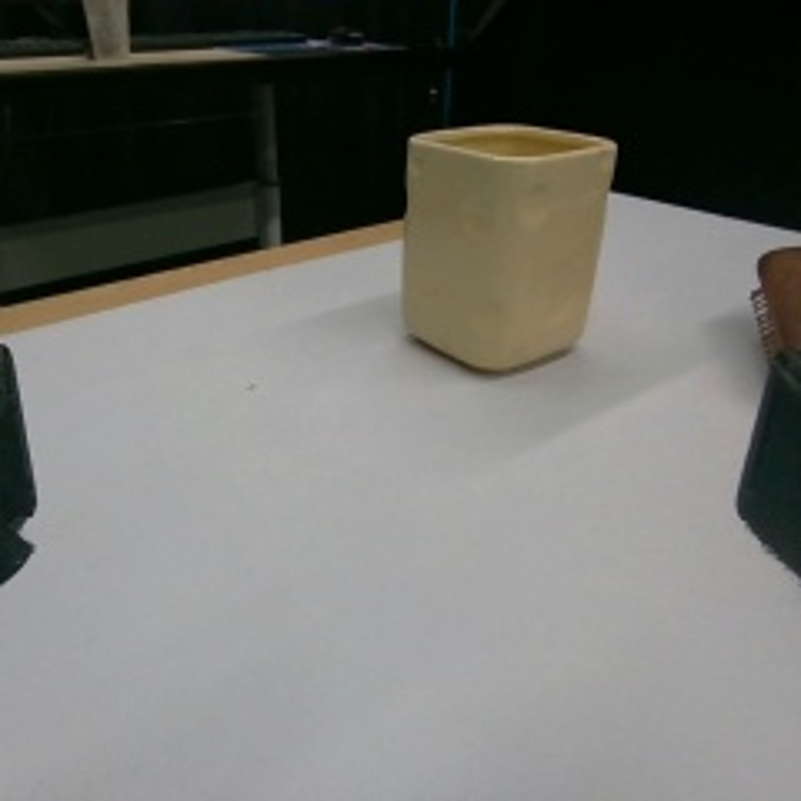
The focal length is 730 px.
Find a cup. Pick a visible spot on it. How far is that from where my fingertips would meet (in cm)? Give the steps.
Where the fingertips would meet: pixel (398, 413), depth ≈ 11.2 cm
Cup: pixel (502, 245), depth ≈ 33.8 cm
Ahead = object depth - fingertip depth = 33.8 - 11.2 = 22.6 cm
Right of the fingertips ≈ 6.9 cm
Down from the fingertips ≈ -7.5 cm
Total distance = √(ahead² + right² + down²) = √(22.6² + 6.9² + (-7.5)²) = 24.8 cm
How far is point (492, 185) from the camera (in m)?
0.328
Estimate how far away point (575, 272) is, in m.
0.367
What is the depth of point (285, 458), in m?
0.313
